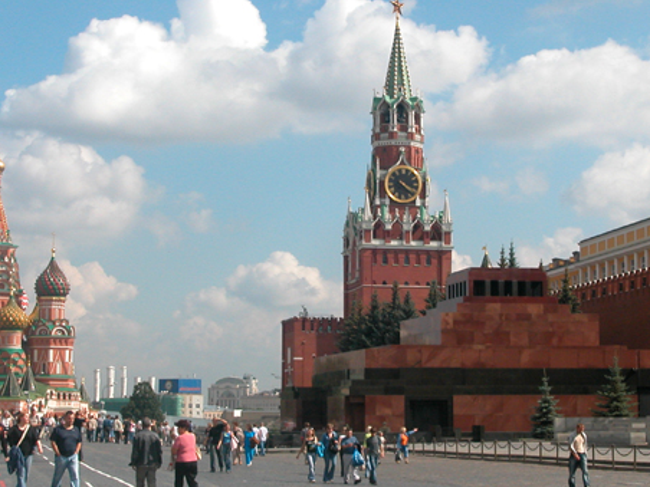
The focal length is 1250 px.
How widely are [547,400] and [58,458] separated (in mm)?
32974

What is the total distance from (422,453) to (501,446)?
4210mm

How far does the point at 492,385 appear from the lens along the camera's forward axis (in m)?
52.5

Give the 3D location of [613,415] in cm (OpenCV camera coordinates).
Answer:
(1156, 692, 4976)

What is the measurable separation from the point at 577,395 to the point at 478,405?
4486 millimetres

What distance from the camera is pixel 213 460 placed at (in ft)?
97.5

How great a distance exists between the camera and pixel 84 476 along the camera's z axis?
2690 cm

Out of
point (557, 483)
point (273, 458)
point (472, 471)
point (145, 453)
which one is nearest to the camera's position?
point (145, 453)

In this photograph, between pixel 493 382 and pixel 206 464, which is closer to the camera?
pixel 206 464

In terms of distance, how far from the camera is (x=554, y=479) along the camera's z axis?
26011 millimetres

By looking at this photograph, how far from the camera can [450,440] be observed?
5048cm

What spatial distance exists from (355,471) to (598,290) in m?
47.2

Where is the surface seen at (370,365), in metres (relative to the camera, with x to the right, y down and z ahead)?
(1.92, 5.17, 52.82)

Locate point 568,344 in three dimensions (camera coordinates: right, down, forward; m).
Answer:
(10.90, 4.50, 55.53)

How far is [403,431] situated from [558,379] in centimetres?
1862

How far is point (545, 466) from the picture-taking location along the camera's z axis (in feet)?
103

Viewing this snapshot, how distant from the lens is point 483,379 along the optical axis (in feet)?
172

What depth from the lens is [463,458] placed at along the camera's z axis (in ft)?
121

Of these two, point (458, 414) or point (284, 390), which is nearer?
point (458, 414)

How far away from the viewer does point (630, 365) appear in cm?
5426

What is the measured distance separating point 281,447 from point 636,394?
15.8 meters

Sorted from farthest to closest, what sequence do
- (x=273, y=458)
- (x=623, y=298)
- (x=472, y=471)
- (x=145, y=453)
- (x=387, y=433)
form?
(x=623, y=298) > (x=387, y=433) > (x=273, y=458) > (x=472, y=471) > (x=145, y=453)

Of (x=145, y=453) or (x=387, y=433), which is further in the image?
(x=387, y=433)
